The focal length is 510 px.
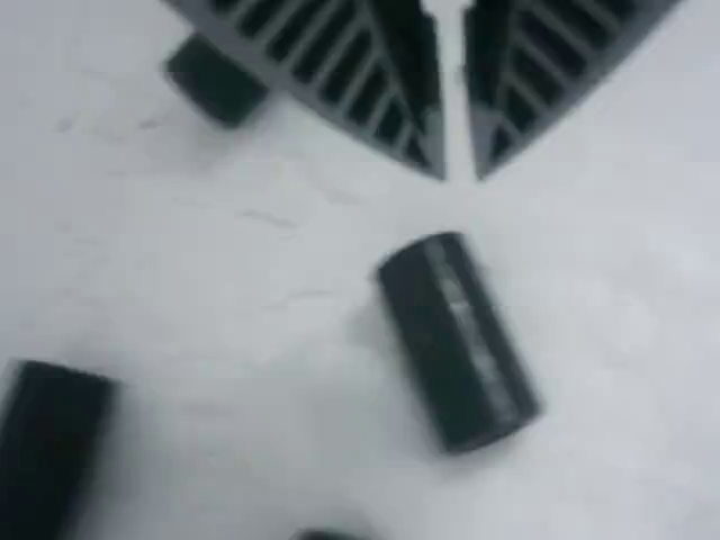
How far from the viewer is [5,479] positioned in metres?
0.169

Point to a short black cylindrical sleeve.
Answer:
(457, 338)
